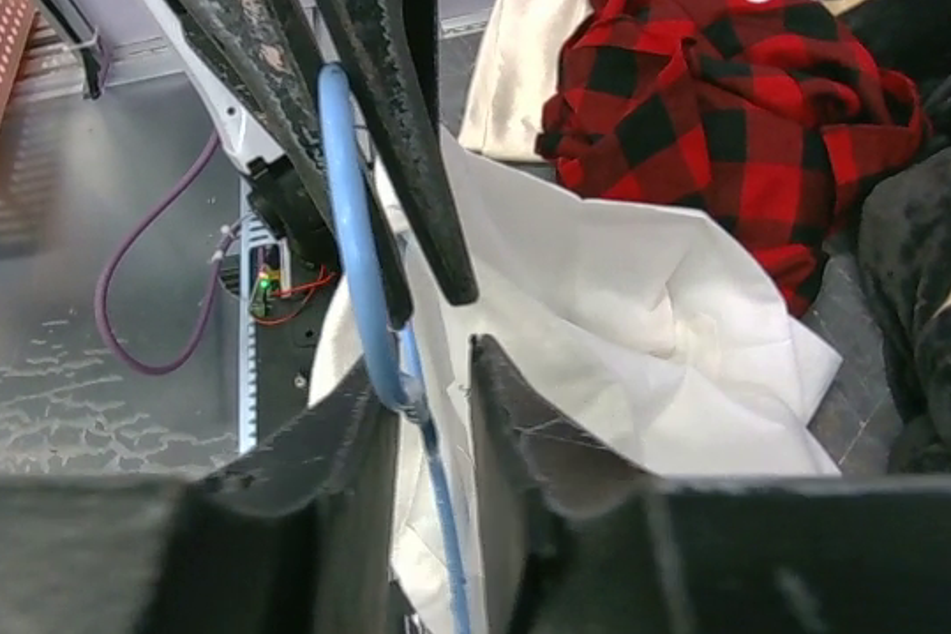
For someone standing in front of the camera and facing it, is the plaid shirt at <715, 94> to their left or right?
left
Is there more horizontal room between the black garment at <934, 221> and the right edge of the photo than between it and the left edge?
no
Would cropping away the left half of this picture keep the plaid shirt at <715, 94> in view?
yes
